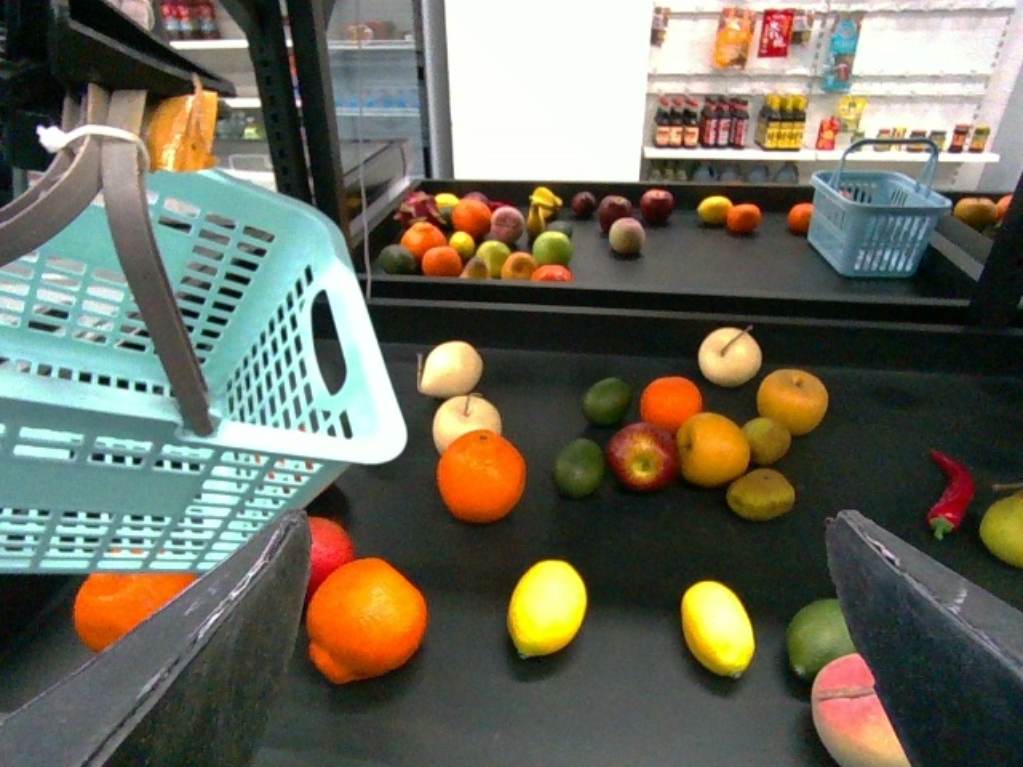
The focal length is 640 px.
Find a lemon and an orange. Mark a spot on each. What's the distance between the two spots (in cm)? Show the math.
Lemon: at (549, 598), depth ~ 54.4 cm
Orange: at (368, 611), depth ~ 51.4 cm
Gap across the image ~ 14.8 cm
Depth gap = 54.4 - 51.4 = 3.0 cm
Total distance = sqrt(gap across the image**2 + depth gap**2) = sqrt(14.8**2 + 3.0**2) = 15.1 cm
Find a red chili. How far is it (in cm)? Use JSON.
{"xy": [947, 515], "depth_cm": 71.7}
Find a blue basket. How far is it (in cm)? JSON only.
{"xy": [875, 216], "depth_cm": 146.2}
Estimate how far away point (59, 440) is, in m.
0.302
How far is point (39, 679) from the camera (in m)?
0.540
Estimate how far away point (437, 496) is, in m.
0.752
